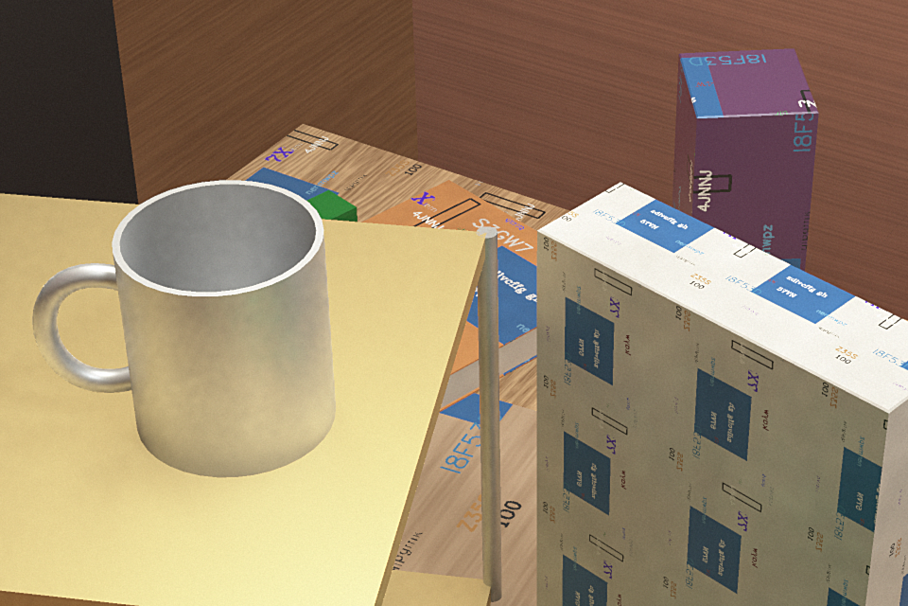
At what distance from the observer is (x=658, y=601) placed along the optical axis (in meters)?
0.96

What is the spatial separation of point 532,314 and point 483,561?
23.1cm

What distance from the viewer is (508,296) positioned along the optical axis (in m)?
1.33

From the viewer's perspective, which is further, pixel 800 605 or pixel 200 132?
pixel 200 132

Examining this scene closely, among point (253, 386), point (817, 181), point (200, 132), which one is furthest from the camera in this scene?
point (200, 132)

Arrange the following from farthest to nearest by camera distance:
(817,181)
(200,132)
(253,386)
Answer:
(200,132)
(817,181)
(253,386)

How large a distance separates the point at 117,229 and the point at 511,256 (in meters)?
0.54

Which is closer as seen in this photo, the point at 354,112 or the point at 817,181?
the point at 817,181

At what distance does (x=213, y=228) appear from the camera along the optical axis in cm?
88.7

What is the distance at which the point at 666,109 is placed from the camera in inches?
61.85

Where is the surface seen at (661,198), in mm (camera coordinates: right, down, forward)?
(159, -80, 1617)

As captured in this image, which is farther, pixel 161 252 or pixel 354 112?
pixel 354 112

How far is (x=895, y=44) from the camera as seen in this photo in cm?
143.4

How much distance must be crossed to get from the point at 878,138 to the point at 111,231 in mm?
661

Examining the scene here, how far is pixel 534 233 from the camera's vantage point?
138.5 centimetres

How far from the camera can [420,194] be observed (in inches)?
56.19

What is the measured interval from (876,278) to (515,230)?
0.31 meters

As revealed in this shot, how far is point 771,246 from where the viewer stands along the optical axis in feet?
3.96

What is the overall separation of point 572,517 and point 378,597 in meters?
0.20

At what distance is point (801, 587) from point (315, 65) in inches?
96.41

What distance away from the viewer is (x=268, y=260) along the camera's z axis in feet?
2.93

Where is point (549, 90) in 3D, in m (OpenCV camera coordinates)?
(0.073, -0.163, 1.625)

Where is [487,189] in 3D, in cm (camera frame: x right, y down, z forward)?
(2.3, -7.9, 147.6)
